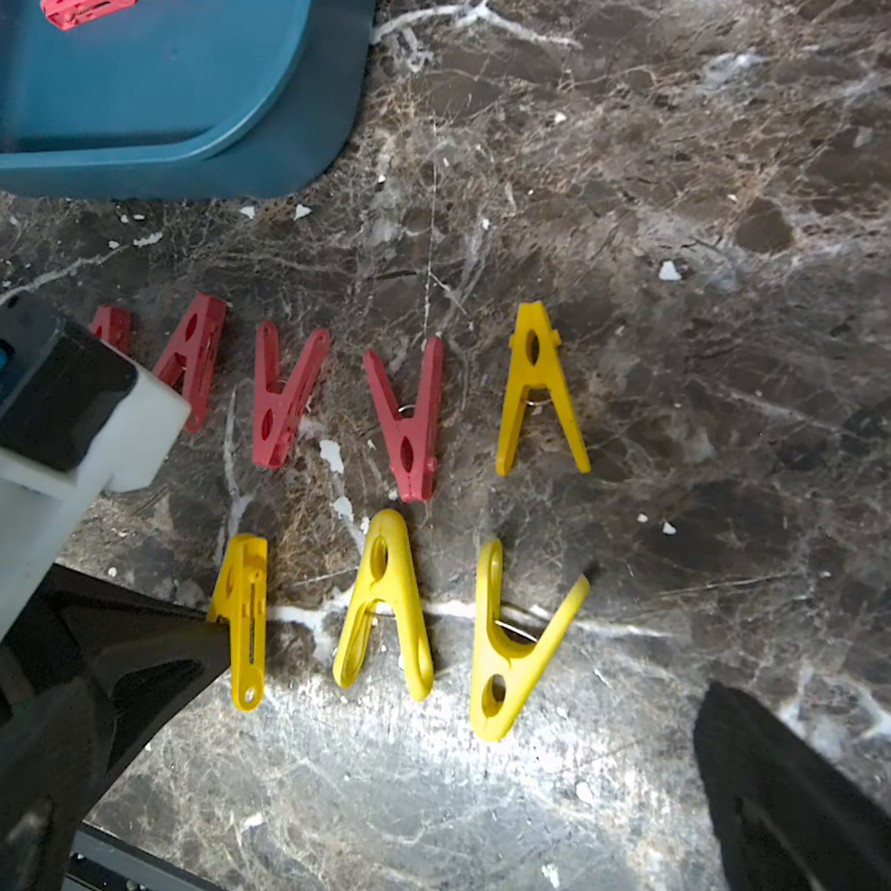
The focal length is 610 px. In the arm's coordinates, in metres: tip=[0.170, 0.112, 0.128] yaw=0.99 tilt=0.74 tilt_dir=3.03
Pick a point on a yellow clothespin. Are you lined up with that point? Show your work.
Yellow clothespin: pixel (383, 577)
Going straight down, the gripper lands at: (531, 590)
Gap right in the image ≈ -0.049 m
Gap up in the image ≈ 0.002 m
Image right, in the arm's axes = (cos(yaw), sin(yaw)) = (cos(0.99), sin(0.99)) = (0.549, 0.836)
Image up, in the arm's axes = (-sin(yaw), cos(yaw)) = (-0.836, 0.549)
Move = gap right · image right + gap up · image up = -0.049 · (0.549, 0.836) + 0.002 · (-0.836, 0.549) = (-0.029, -0.040) m
New position = tip + move = (0.170, 0.112) + (-0.029, -0.040) = (0.141, 0.072) m
Distance to move = √((-0.029)² + (-0.040)²) = 0.049 m
Lined up (within 0.02 m)? 0.049 ≥ 0.02, so no
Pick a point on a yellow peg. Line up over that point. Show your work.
Yellow peg: pixel (239, 595)
Going straight down, the gripper lands at: (531, 590)
Gap right in the image ≈ -0.107 m
Gap up in the image ≈ -0.007 m
Image right, in the arm's axes = (cos(yaw), sin(yaw)) = (cos(0.99), sin(0.99)) = (0.549, 0.836)
Image up, in the arm's axes = (-sin(yaw), cos(yaw)) = (-0.836, 0.549)
Move = gap right · image right + gap up · image up = -0.107 · (0.549, 0.836) + (-0.007) · (-0.836, 0.549) = (-0.053, -0.093) m
New position = tip + move = (0.170, 0.112) + (-0.053, -0.093) = (0.117, 0.019) m
Distance to move = √((-0.053)² + (-0.093)²) = 0.107 m
Lined up before the move (within 0.02 m)? 0.107 ≥ 0.02, so no
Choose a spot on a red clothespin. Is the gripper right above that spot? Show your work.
Red clothespin: pixel (408, 433)
Going straight down, the gripper lands at: (531, 590)
Gap right in the image ≈ -0.040 m
Gap up in the image ≈ 0.049 m
Image right, in the arm's axes = (cos(yaw), sin(yaw)) = (cos(0.99), sin(0.99)) = (0.549, 0.836)
Image up, in the arm's axes = (-sin(yaw), cos(yaw)) = (-0.836, 0.549)
Move = gap right · image right + gap up · image up = -0.040 · (0.549, 0.836) + 0.049 · (-0.836, 0.549) = (-0.063, -0.007) m
New position = tip + move = (0.170, 0.112) + (-0.063, -0.007) = (0.107, 0.105) m
Distance to move = √((-0.063)² + (-0.007)²) = 0.063 m
Lined up (within 0.02 m)? 0.063 ≥ 0.02, so no
